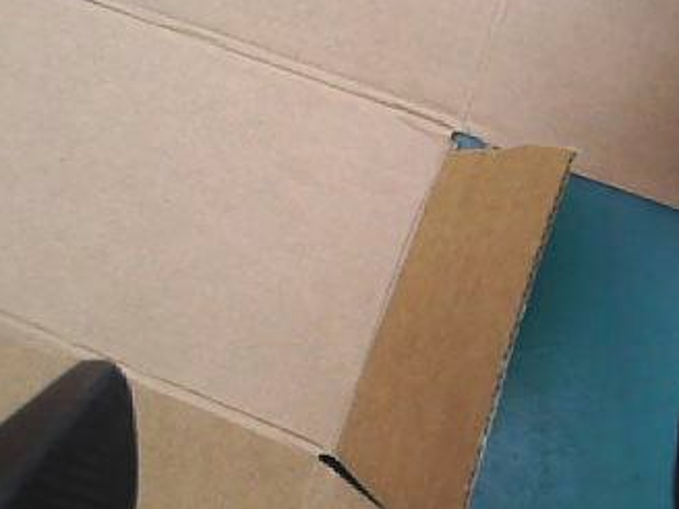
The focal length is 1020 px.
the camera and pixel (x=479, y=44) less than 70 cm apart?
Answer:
Yes
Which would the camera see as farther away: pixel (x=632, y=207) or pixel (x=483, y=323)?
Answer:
pixel (x=632, y=207)
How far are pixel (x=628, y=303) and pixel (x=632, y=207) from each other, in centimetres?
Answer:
2.7
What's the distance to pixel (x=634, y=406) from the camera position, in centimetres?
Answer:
28.9
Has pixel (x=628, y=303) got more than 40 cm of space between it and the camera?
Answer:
No
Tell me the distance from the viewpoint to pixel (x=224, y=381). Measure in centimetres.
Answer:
31.6
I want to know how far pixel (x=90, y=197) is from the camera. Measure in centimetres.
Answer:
32.3
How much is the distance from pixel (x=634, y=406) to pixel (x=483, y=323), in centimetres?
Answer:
8.9
